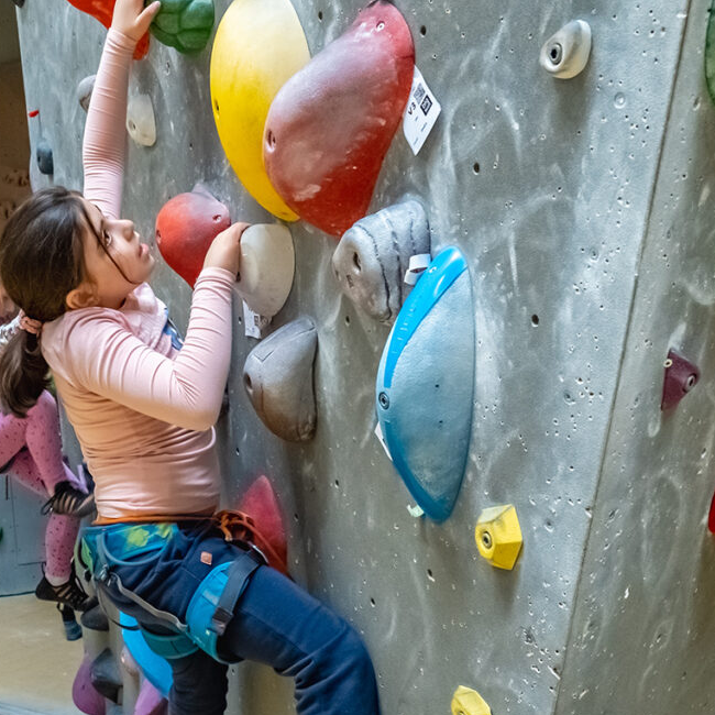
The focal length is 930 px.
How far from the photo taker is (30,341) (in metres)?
1.50

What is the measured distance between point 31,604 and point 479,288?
11.6ft

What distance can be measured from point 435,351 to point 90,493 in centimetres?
165

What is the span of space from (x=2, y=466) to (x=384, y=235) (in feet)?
5.95

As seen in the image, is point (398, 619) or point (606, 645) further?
point (398, 619)

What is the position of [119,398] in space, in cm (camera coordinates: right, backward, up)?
(-33, -132, -6)

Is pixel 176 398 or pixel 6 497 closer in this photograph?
pixel 176 398

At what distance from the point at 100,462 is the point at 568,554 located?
83cm

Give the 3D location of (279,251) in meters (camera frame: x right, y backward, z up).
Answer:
(-0.11, -1.31, 0.15)

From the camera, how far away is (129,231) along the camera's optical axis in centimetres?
141

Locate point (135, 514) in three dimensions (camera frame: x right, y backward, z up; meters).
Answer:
(-0.34, -1.44, -0.24)

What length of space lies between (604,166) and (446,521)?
0.45 meters

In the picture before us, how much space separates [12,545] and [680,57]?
13.1 feet

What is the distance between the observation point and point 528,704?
0.97 metres

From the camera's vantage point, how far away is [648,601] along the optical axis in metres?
1.00

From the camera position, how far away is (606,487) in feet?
2.84

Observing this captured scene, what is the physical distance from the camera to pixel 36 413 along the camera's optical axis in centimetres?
240

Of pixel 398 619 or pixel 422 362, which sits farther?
pixel 398 619

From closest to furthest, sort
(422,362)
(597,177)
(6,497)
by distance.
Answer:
(597,177)
(422,362)
(6,497)

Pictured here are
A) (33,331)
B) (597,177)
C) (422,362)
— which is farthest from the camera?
(33,331)

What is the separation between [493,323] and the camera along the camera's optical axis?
3.12 feet

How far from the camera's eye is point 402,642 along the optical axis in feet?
3.89

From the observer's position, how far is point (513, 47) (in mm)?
883
